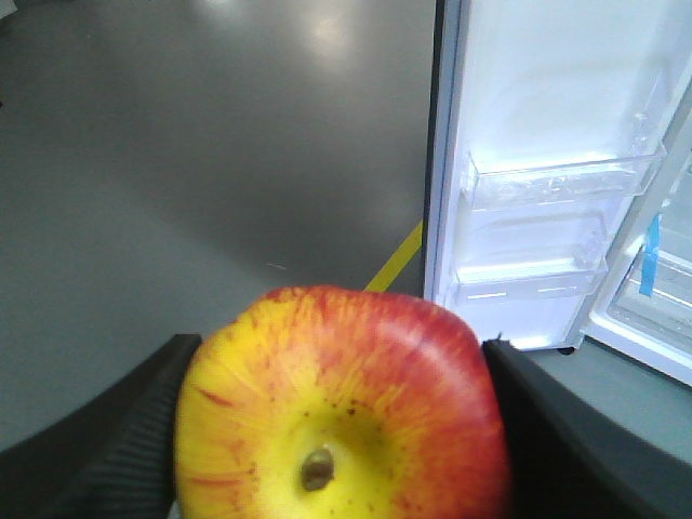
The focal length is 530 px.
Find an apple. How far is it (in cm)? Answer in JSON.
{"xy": [340, 402], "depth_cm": 9.4}
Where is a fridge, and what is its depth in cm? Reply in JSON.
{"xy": [558, 211], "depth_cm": 94.4}
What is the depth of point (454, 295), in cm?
109.9
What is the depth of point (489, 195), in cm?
79.3
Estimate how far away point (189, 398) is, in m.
0.095
